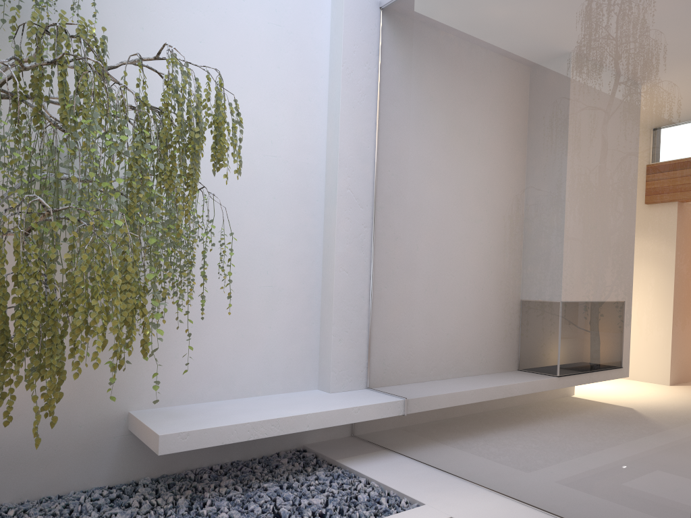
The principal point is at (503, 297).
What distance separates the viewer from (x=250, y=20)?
12.1 feet

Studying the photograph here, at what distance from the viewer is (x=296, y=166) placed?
394cm

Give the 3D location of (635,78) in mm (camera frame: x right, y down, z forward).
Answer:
(570, -991, 2568)

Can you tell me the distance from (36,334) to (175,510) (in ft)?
4.55

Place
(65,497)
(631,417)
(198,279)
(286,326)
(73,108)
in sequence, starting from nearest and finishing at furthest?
(73,108)
(631,417)
(65,497)
(198,279)
(286,326)

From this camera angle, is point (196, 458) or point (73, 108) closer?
point (73, 108)

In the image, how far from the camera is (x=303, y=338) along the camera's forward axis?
158 inches

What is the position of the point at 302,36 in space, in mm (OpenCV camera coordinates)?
(-1439, -1811, 3932)

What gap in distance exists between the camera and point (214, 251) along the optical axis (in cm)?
359

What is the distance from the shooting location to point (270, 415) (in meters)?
3.29

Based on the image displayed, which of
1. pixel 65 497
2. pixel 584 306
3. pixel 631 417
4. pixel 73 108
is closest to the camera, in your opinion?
pixel 73 108

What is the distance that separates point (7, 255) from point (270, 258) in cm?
134

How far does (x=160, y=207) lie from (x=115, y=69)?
55.5 inches

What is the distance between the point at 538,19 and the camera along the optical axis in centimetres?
300

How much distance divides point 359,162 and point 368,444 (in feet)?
6.65

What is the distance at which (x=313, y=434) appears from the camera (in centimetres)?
410

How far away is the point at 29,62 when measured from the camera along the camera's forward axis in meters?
2.04

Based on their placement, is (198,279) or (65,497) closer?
(65,497)

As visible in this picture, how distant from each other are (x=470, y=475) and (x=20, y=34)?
337 centimetres

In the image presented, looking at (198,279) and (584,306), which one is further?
(198,279)

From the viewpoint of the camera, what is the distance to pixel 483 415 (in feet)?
10.7

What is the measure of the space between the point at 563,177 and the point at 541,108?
1.37ft

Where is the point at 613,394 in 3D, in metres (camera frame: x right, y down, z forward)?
(0.51, 0.45, 2.62)
